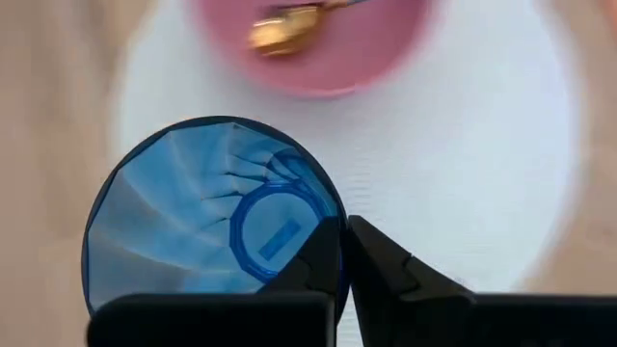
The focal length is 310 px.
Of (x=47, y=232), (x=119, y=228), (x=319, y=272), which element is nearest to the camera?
(x=319, y=272)

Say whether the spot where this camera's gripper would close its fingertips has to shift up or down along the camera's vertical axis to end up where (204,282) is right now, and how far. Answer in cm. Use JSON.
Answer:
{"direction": "down", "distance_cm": 2.4}

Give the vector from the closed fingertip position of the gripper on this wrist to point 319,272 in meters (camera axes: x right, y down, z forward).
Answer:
(-0.009, 0.002, -0.044)

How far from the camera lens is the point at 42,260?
23.3 cm

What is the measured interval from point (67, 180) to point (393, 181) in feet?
0.829

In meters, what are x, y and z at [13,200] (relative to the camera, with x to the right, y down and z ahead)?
(-0.227, 0.020, 0.236)

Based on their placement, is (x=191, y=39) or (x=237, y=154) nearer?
(x=237, y=154)

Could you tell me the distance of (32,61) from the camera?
0.245 meters

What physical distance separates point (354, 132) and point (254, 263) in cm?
14.9

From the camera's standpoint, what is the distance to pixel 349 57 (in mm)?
236

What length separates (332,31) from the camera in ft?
0.790

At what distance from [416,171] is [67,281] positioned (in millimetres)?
281

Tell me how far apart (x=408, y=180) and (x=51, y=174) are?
10.90 inches

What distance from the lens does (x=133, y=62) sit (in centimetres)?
24.5

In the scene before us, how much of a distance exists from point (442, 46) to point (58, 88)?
30.9 centimetres

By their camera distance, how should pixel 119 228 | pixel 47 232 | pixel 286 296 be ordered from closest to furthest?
pixel 286 296, pixel 119 228, pixel 47 232

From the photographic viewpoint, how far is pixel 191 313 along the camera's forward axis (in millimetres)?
35

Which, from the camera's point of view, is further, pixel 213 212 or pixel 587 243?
pixel 587 243

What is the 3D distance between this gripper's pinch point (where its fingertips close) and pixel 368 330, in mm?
39

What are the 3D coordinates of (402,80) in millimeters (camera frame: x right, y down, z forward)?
(74, -76, 250)

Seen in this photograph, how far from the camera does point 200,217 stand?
0.128 metres

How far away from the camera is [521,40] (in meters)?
0.255

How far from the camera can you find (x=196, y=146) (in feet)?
0.418

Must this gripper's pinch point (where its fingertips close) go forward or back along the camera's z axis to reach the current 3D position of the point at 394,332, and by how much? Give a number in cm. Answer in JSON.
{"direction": "back", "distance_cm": 5.1}

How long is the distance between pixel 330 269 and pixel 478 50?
0.855 ft

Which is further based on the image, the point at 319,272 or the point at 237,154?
the point at 237,154

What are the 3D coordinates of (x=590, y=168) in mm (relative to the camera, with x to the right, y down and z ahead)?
(227, -6, 250)
